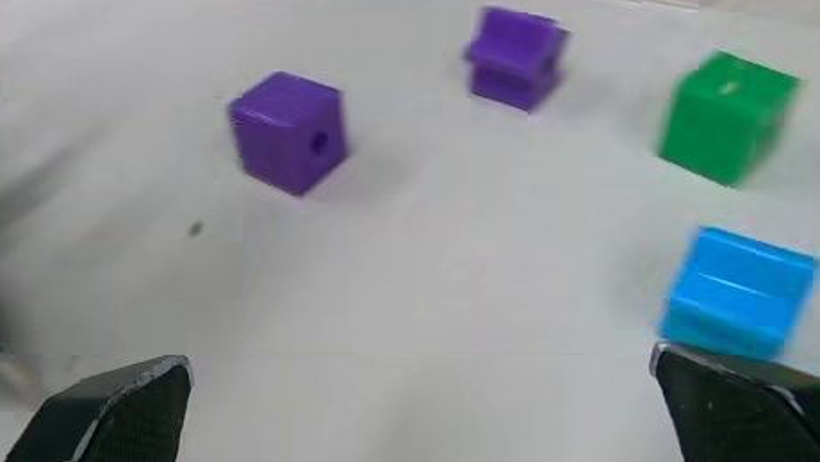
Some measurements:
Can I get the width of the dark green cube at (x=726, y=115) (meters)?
Approx. 0.033 meters.
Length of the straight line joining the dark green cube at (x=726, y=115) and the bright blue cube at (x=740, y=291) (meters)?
Approx. 0.076 meters.
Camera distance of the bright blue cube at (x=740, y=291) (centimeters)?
Approx. 16.7 centimeters.
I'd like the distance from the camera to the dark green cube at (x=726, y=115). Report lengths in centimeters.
Approx. 21.3 centimeters.
